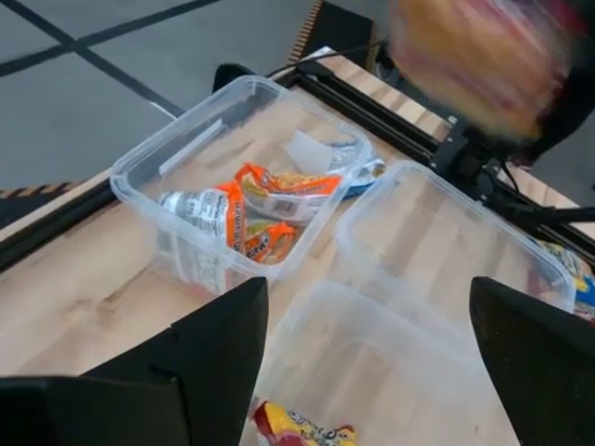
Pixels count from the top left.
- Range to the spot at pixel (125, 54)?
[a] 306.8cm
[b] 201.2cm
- [b] 201.2cm
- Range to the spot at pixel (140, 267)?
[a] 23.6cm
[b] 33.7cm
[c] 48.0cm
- [c] 48.0cm
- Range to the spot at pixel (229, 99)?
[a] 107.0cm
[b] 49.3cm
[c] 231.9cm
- [b] 49.3cm
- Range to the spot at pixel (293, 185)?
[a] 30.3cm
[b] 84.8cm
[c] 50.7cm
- [c] 50.7cm
